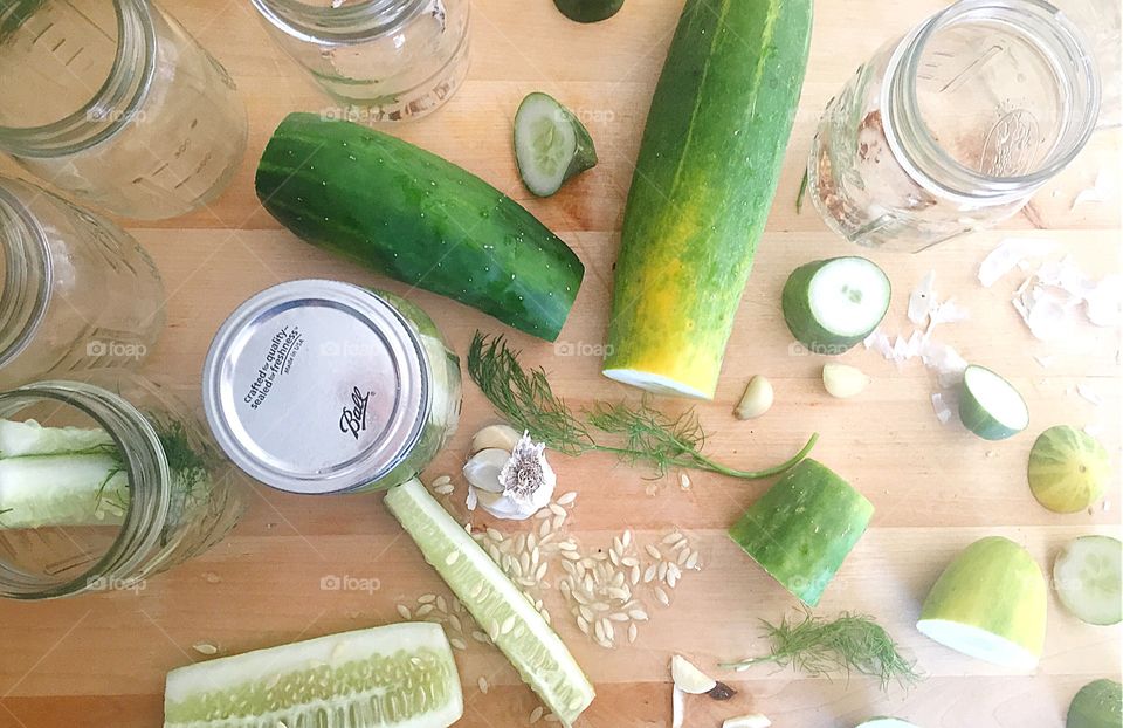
- I'm checking: the yellow and green cucumber at (418, 221) further than 100 centimeters from the camera? Reply YES or NO.
- NO
- What's the distance between the round cucumber slice at (990, 605) and the point at (267, 397)?
- 32.7 centimeters
- Which is the far one, the dill sprig at (608, 419) or the mason jar at (331, 387)?
- the dill sprig
- Tell me if the cucumber slice at (550, 144) is nearer to the camera than 70 centimeters. Reply YES or NO.
- YES
- Please report the distance between the lens and the round cucumber slice at (990, 605).
- 48.2 centimeters
